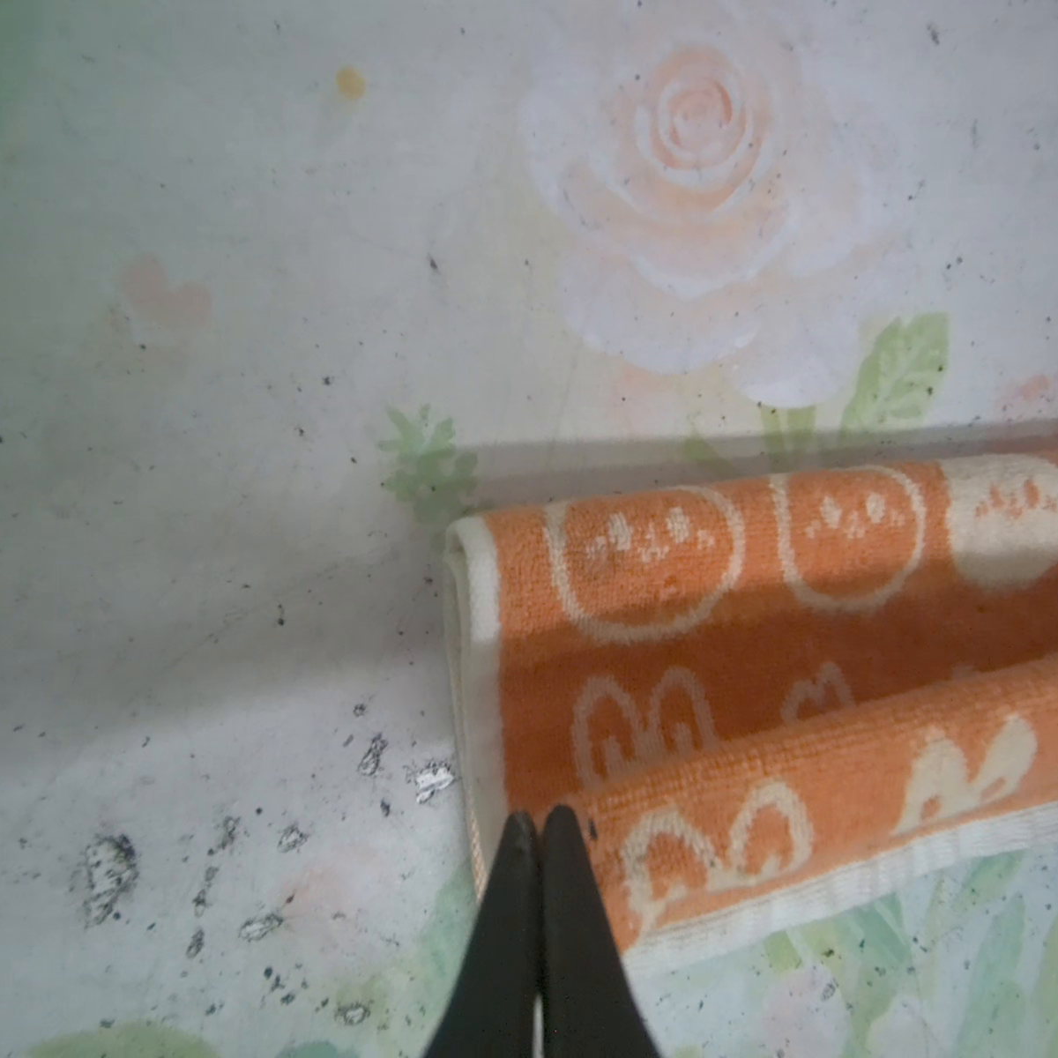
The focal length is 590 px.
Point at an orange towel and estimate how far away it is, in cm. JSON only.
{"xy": [766, 666], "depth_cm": 15.2}
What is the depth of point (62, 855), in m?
0.124
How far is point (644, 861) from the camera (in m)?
0.107
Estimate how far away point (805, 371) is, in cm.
17.1
